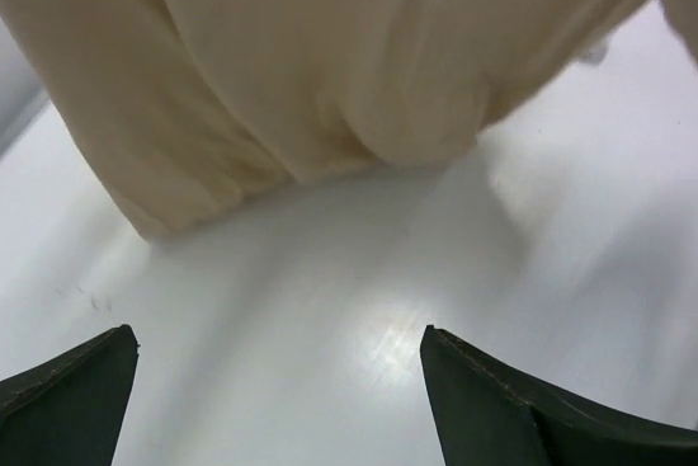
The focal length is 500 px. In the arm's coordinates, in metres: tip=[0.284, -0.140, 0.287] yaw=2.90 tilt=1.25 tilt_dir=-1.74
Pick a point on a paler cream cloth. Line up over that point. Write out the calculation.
Paler cream cloth: pixel (206, 89)
Going straight down, the gripper lands at: (362, 420)
Gap right in the picture ~ -0.084 m
Gap up in the picture ~ 0.212 m
Picture right, in the arm's axes = (cos(yaw), sin(yaw)) = (cos(2.90), sin(2.90)) = (-0.971, 0.239)
Picture up, in the arm's axes = (-sin(yaw), cos(yaw)) = (-0.239, -0.971)
Move = gap right * picture right + gap up * picture up = -0.084 * (-0.971, 0.239) + 0.212 * (-0.239, -0.971) = (0.031, -0.226) m
Target = tip + move = (0.284, -0.140) + (0.031, -0.226) = (0.315, -0.366) m
Distance to move = sqrt(0.031**2 + (-0.226)**2) = 0.228 m
Lined up before moving (within 0.02 m)? 0.228 >= 0.02, so no
